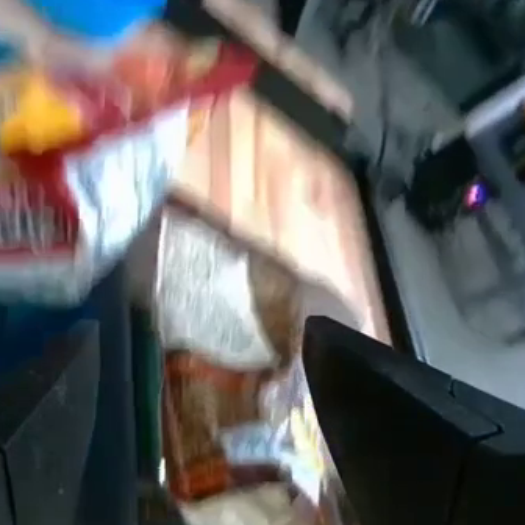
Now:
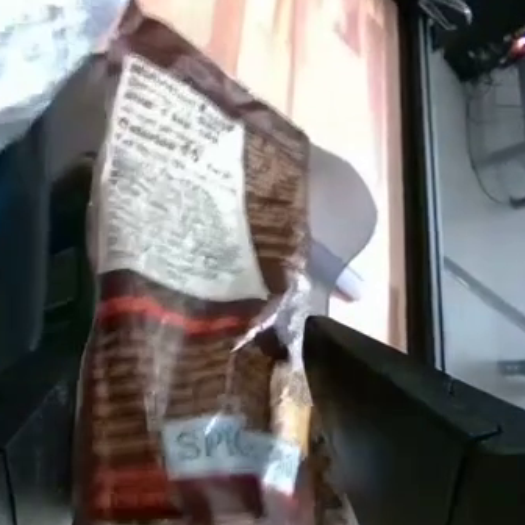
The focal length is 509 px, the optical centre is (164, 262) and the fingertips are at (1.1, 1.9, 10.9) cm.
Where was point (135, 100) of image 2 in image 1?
[170, 245]
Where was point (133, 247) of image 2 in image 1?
[183, 334]
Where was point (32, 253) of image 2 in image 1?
[121, 343]
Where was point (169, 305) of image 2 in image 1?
[211, 370]
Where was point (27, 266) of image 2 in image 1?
[118, 354]
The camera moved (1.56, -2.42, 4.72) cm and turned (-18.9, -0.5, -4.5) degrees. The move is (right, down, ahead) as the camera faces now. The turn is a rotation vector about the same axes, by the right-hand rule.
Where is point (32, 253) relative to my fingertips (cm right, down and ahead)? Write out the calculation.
Match in image 1: (121, 343)
Lens distortion: small
Without the rotation = (121, 343) rotated by (18.9, 0.5, 4.5) degrees = (126, 170)
Parallax in x = 126 - 32 = 94 px
Pixels from centre = 126 - 164 = -38 px
Depth = (focal length * move right - pixels from centre * move ahead) / parallax = (509 * 1.56 - (-38) * 4.72) / 94 = (794.04 - (-179.36)) / 94 = 973.4 / 94 = 10.4 cm
Right of the camera = (x - centre x) * depth / focal length = (32 - 164) * 10.4 / 509 = -2.7 cm
Down from the camera = (y - centre y) * depth / focal length = (253 - 262) * 10.4 / 509 = -0.2 cm
From the fingertips = (right, down, depth) - fingertips = (-2.7, -0.2, 10.4) - (1.1, 1.9, 10.9) = (-3.8, -2.1, -0.5) cm
Between the fingers? no
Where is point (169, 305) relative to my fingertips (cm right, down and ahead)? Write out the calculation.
Match in image 1: (211, 370)
Lens distortion: small
Without the rotation = (211, 370) rotated by (18.9, 0.5, 4.5) degrees = (213, 204)
Parallax in y = 204 - 305 = -101 px
Pixels from centre = 204 - 262 = -58 px
Depth = (focal length * move down - pixels from centre * move ahead) / parallax = (509 * (-2.42) - (-58) * 4.72) / (-101) = (-1231.78 - (-273.76)) / (-101) = -958.02 / (-101) = 9.5 cm
Right of the camera = (x - centre x) * depth / focal length = (169 - 164) * 9.5 / 509 = 0.1 cm
Down from the camera = (y - centre y) * depth / focal length = (305 - 262) * 9.5 / 509 = 0.8 cm
From the fingertips = (right, down, depth) - fingertips = (0.1, 0.8, 9.5) - (1.1, 1.9, 10.9) = (-1.0, -1.1, -1.4) cm
Between the fingers? maybe
